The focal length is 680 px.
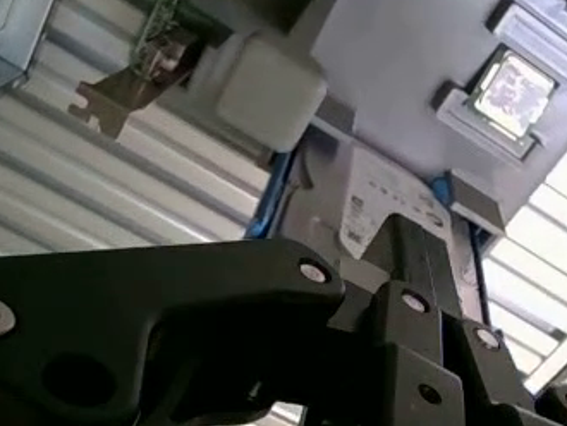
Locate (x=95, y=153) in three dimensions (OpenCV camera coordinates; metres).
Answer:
(-0.101, -0.031, 0.394)

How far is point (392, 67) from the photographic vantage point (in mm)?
341

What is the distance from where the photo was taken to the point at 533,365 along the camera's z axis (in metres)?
0.419

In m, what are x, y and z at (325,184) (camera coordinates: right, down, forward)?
(0.019, -0.012, 0.297)

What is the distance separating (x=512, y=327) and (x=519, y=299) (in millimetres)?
21

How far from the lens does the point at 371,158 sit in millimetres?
346

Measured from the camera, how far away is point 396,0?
1.074ft

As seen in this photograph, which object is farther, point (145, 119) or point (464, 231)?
point (145, 119)

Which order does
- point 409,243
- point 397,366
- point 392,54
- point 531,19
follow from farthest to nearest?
point 392,54
point 531,19
point 409,243
point 397,366

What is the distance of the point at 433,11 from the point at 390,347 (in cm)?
26.4

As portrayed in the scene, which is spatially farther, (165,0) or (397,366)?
(165,0)

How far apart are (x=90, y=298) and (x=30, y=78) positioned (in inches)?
12.77

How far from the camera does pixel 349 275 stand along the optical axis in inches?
4.99

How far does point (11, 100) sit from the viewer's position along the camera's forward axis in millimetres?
387

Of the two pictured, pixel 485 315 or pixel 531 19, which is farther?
pixel 531 19

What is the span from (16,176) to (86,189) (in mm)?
39

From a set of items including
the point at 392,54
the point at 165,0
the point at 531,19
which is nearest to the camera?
the point at 165,0

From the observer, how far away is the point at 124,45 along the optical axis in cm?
36.6

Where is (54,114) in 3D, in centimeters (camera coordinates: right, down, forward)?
(-12.0, -5.1, 38.8)

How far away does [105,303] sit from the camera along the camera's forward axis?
84 mm

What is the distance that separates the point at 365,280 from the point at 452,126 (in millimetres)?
230

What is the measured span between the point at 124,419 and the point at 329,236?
0.198m

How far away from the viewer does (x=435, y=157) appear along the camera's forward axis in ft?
1.175
